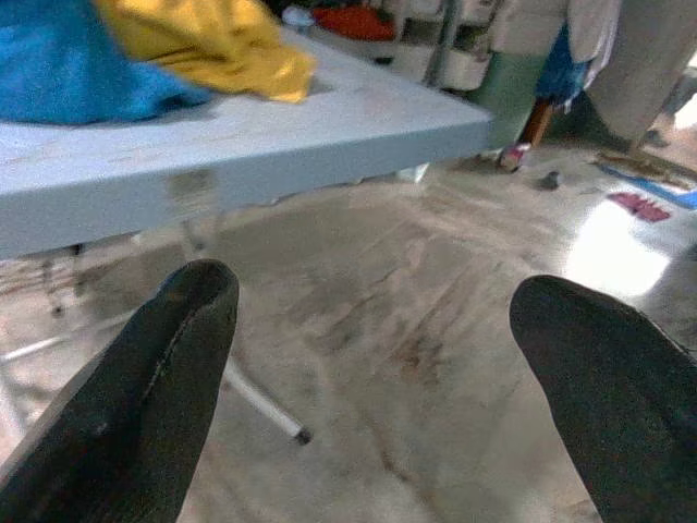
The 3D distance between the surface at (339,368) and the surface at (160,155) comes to 81 cm.
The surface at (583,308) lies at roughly 8 cm from the camera.
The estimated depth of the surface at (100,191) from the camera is 29 cm.
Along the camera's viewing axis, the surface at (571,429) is 8 cm out.
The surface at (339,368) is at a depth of 105 cm.
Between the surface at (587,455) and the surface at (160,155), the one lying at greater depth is the surface at (160,155).
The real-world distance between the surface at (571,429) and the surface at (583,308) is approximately 2 cm.
